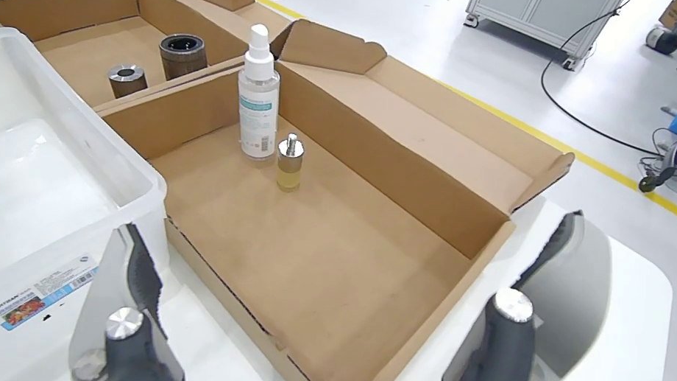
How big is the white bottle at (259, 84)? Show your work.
Actual size ≈ 14.0 cm
Opposite edges: (259, 24), (259, 158)
Size in the image = 158 - 24 = 134 px
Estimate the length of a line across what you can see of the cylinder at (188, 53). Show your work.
Actual size ≈ 5.0 cm
Opposite edges: (161, 59), (204, 50)
Size in the image = √((204 - 161)² + (59 - 50)²) = 44 px
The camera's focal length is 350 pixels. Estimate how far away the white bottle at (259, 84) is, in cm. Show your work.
Depth = focal length · actual size / size in the image = 350 · 14.0 / 134 = 36.6 cm
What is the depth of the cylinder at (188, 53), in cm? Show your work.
Depth = focal length · actual size / size in the image = 350 · 5.0 / 44 = 39.8 cm
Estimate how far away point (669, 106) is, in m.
2.356
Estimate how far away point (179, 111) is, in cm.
37.5
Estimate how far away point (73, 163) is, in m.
0.366
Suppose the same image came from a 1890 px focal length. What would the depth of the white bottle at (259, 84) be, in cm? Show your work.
Depth = focal length · actual size / size in the image = 1890 · 14.0 / 134 = 197.5 cm
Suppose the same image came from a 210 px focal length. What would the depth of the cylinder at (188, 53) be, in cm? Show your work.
Depth = focal length · actual size / size in the image = 210 · 5.0 / 44 = 23.9 cm
